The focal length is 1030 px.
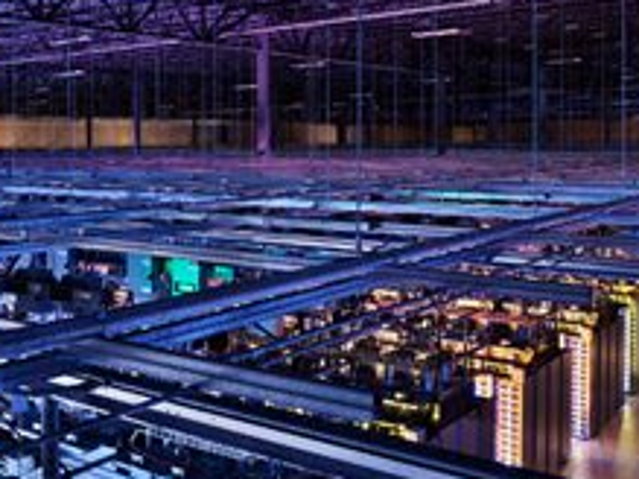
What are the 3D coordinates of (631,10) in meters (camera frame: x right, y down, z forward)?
(5.99, -4.48, 22.78)

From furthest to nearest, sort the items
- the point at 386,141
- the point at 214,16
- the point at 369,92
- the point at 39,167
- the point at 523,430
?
1. the point at 386,141
2. the point at 369,92
3. the point at 214,16
4. the point at 39,167
5. the point at 523,430

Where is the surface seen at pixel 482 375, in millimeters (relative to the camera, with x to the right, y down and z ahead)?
(1530, 1331, 10413)

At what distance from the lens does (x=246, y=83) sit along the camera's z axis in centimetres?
3448

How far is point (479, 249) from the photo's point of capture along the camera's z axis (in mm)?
4497

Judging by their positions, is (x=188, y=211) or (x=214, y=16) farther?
(x=214, y=16)

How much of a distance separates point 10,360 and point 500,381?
28.5ft

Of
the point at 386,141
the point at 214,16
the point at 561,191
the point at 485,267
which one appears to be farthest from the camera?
the point at 386,141

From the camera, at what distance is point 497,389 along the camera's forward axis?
34.2 feet

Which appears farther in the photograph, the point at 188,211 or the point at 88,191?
the point at 88,191

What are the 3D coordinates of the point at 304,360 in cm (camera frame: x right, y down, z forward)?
(-12, 95, 811)

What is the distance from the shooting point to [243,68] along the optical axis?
31.5 metres

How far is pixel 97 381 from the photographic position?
231 cm

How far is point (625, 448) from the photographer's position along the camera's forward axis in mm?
12477

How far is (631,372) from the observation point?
586 inches

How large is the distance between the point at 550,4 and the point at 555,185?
14704 mm

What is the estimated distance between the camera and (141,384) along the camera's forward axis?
7.67ft

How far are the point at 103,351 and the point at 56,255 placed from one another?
24.3 feet

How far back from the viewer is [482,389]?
34.3ft

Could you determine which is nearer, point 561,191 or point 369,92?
point 561,191

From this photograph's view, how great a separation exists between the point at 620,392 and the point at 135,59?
15693 mm

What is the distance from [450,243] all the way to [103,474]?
13.6 feet

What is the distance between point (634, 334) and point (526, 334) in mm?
4093
